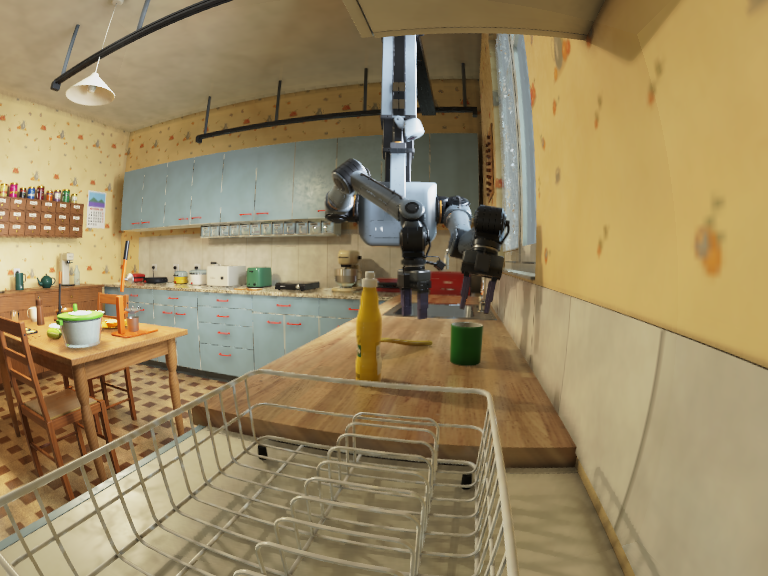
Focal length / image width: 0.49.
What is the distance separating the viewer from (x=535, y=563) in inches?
10.59

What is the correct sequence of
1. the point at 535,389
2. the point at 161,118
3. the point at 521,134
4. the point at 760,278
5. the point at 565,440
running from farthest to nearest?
the point at 161,118 → the point at 521,134 → the point at 535,389 → the point at 565,440 → the point at 760,278

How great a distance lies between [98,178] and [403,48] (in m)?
4.25

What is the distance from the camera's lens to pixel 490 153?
2.09 m

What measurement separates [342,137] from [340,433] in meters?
2.98

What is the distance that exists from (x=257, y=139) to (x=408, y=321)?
3024mm

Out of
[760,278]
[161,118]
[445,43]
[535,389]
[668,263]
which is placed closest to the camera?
[760,278]

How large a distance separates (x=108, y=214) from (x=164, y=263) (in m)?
1.13

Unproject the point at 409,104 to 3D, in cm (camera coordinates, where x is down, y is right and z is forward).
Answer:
(-77.3, 10.7, 144.6)

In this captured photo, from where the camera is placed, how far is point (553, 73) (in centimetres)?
58.4

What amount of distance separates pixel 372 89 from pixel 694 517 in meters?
3.77

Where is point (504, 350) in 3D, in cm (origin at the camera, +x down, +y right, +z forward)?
(17.8, 34.3, 102.0)

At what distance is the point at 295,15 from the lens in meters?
2.10

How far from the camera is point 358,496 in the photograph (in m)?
0.40

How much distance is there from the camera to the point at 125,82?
264.5 cm

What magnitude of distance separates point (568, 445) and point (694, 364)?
0.987 feet

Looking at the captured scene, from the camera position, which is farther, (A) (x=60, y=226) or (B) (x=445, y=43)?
(A) (x=60, y=226)

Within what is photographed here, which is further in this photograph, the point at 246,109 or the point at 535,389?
the point at 246,109

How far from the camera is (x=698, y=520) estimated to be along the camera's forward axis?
152mm

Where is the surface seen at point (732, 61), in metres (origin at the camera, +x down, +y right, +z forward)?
(-0.143, 0.220, 0.130)

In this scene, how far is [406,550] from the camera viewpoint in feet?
0.92

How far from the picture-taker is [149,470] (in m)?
0.39

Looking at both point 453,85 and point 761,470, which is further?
point 453,85
